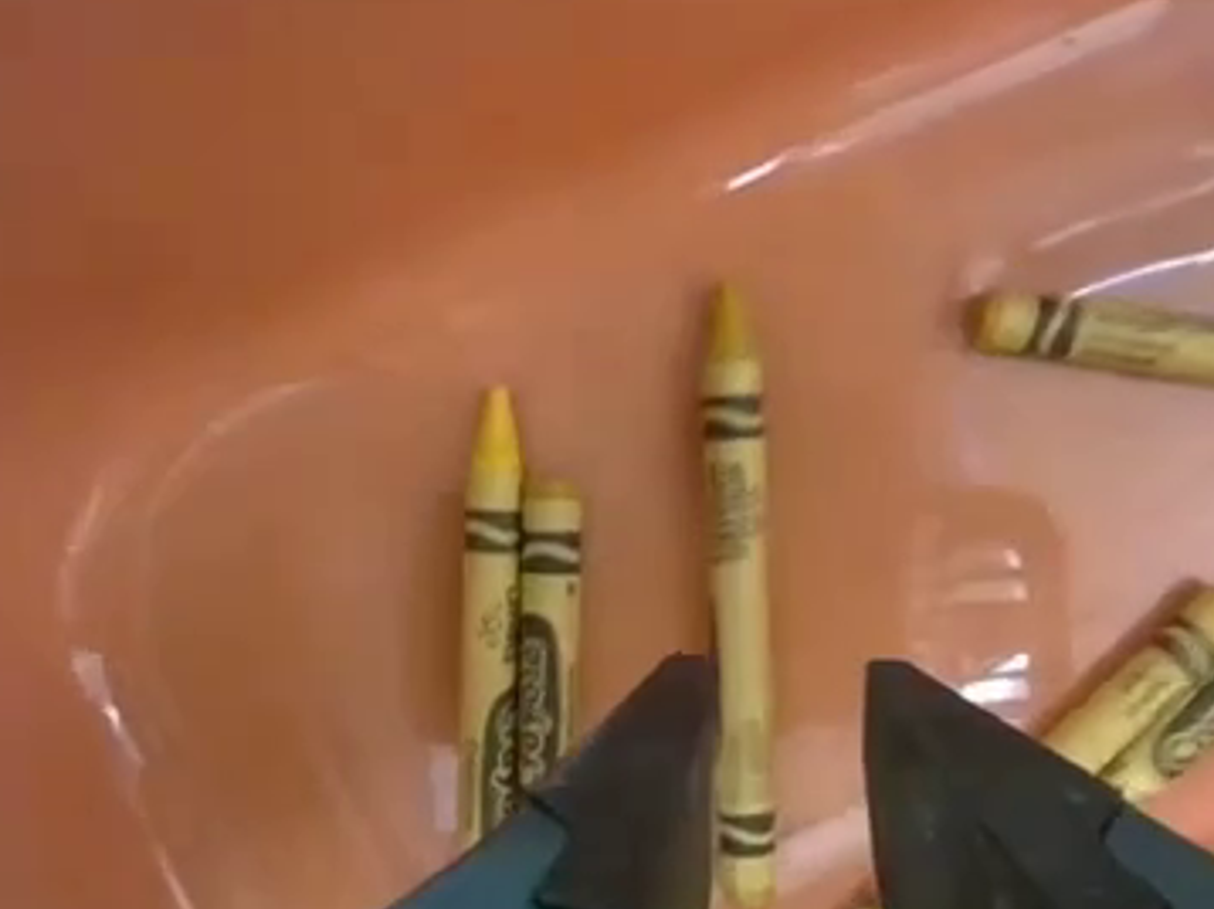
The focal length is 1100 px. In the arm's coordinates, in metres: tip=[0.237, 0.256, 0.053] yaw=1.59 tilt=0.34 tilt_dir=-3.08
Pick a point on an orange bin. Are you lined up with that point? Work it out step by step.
Orange bin: at (113, 188)
Where the gripper would land: (767, 639)
Offset right in the image ≈ -0.069 m
Offset up in the image ≈ 0.053 m
Image right, in the arm's axes = (cos(yaw), sin(yaw)) = (cos(1.59), sin(1.59)) = (-0.019, 1.000)
Image up, in the arm's axes = (-sin(yaw), cos(yaw)) = (-1.000, -0.019)
Move = offset right * image right + offset up * image up = -0.069 * (-0.019, 1.000) + 0.053 * (-1.000, -0.019) = (-0.052, -0.070) m
New position = tip + move = (0.237, 0.256) + (-0.052, -0.070) = (0.185, 0.186) m
Distance to move = sqrt((-0.052)^2 + (-0.070)^2) = 0.087 m
Lined up (within 0.02 m)? 0.087 >= 0.02, so no
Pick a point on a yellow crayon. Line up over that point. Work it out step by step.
Yellow crayon: at (1124, 337)
Where the gripper would land: (767, 639)
Offset right in the image ≈ 0.051 m
Offset up in the image ≈ 0.044 m
Image right, in the arm's axes = (cos(yaw), sin(yaw)) = (cos(1.59), sin(1.59)) = (-0.019, 1.000)
Image up, in the arm's axes = (-sin(yaw), cos(yaw)) = (-1.000, -0.019)
Move = offset right * image right + offset up * image up = 0.051 * (-0.019, 1.000) + 0.044 * (-1.000, -0.019) = (-0.045, 0.050) m
New position = tip + move = (0.237, 0.256) + (-0.045, 0.050) = (0.192, 0.306) m
Distance to move = sqrt((-0.045)^2 + 0.050^2) = 0.067 m
Lined up to begin with (within 0.02 m)? 0.067 >= 0.02, so no
